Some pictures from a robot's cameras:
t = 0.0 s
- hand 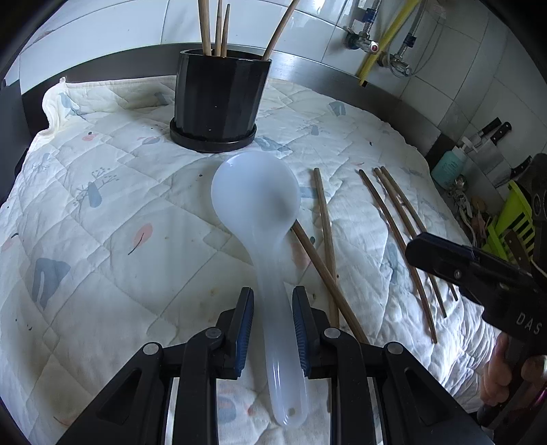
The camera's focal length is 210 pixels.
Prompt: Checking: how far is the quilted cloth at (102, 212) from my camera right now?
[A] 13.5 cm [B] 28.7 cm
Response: A

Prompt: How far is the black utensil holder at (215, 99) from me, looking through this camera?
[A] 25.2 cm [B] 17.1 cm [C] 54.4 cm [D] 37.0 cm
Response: B

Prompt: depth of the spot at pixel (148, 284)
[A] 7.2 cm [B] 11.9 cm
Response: B

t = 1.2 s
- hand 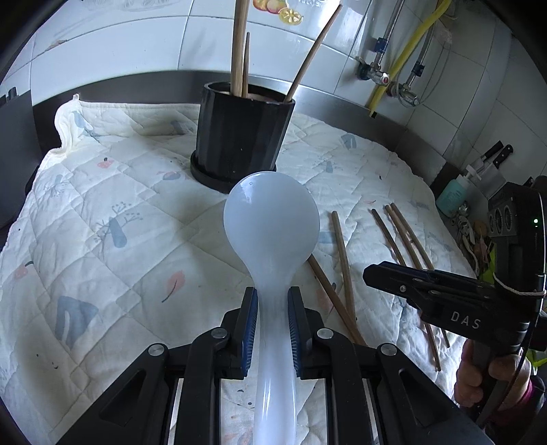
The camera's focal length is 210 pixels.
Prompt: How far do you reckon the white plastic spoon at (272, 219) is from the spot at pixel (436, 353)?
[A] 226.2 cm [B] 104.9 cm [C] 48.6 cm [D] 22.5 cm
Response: D

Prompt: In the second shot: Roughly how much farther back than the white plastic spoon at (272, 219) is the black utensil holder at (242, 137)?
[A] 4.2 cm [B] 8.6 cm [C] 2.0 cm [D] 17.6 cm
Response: A

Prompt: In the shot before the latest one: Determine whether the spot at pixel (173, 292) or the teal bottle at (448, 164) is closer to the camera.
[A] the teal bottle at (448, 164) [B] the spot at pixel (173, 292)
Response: B

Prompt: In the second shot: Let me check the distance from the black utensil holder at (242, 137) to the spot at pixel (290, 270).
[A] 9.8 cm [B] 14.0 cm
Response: B

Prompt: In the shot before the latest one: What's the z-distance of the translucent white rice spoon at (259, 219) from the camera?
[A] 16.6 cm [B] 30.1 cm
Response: A

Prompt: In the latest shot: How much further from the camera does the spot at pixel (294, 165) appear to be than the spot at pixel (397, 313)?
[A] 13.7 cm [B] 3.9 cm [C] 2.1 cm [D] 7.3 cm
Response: A

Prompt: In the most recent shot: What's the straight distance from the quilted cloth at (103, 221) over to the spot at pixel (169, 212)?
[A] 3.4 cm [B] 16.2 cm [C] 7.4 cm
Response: C

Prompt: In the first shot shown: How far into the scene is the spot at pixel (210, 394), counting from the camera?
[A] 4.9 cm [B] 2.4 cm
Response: A

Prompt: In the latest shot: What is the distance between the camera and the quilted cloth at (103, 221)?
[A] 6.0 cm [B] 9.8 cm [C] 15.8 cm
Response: C

